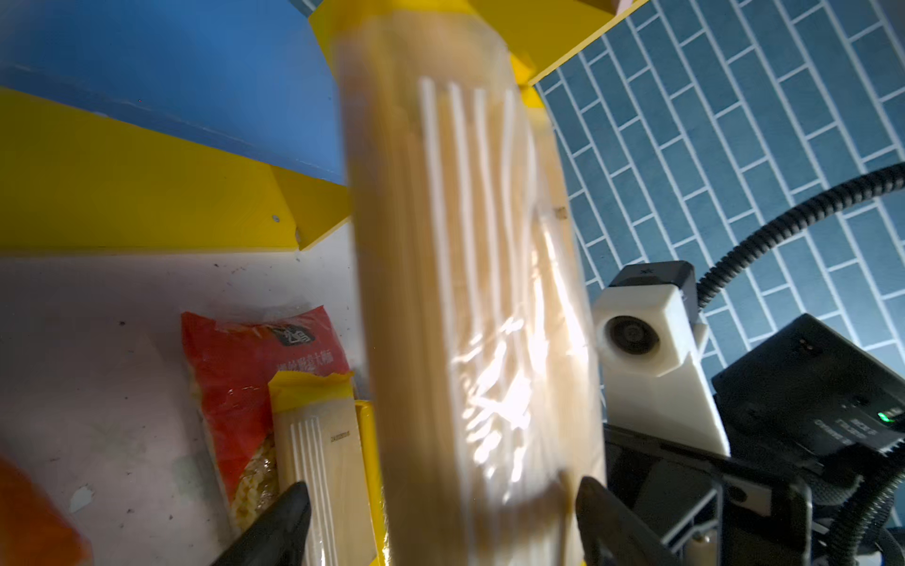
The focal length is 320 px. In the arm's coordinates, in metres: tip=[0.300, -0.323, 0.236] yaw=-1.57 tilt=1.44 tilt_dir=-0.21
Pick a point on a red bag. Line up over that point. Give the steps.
Red bag: pixel (237, 354)
Going straight down, the gripper lands at: (437, 493)
Offset right in the image ~ -0.013 m
Offset up in the image ~ 0.122 m
Image right, in the arm's axes = (cos(yaw), sin(yaw)) = (cos(-1.57), sin(-1.57)) = (0.001, -1.000)
Image up, in the arm's axes = (-sin(yaw), cos(yaw)) = (1.000, 0.001)
Move = offset right * image right + offset up * image up = -0.013 * (0.001, -1.000) + 0.122 * (1.000, 0.001) = (0.122, 0.013) m
New position = tip + move = (0.300, -0.323) + (0.122, 0.013) = (0.422, -0.310) m
Length of the move = sqrt(0.122**2 + 0.013**2) = 0.123 m
Lined up already (within 0.02 m)? 0.123 >= 0.02, so no
